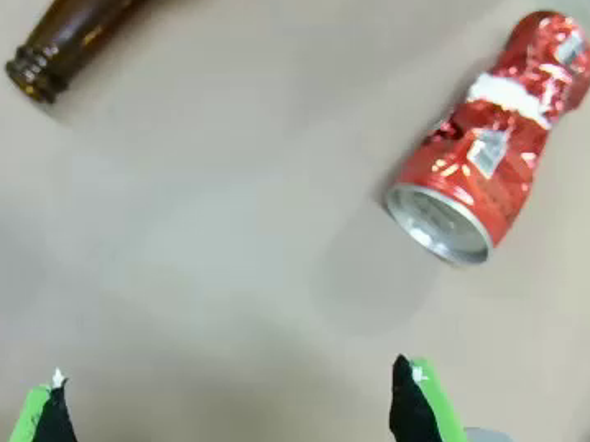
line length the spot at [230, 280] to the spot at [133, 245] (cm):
4.4
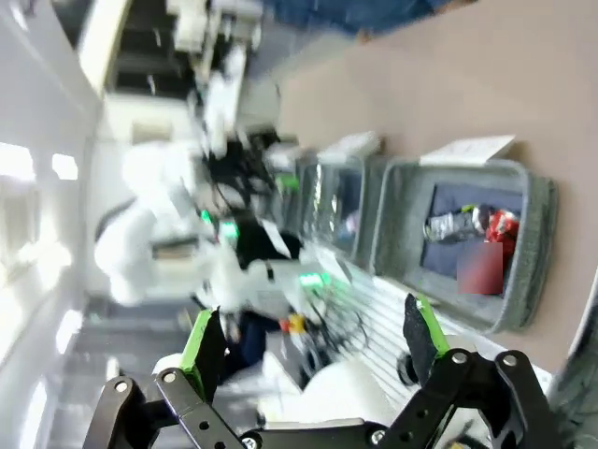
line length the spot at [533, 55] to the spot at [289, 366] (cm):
126.9
